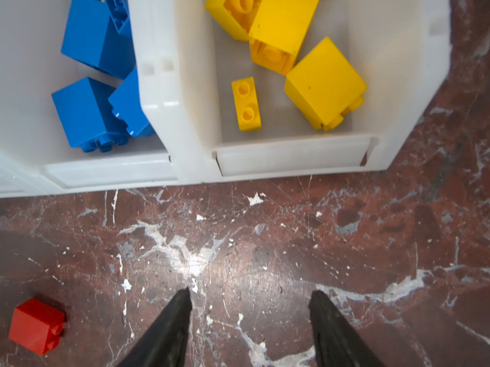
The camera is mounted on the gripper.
Please check if the red lego at pixel (38, 324)'s width goes beyond 100 mm.
A: No
B: Yes
-> A
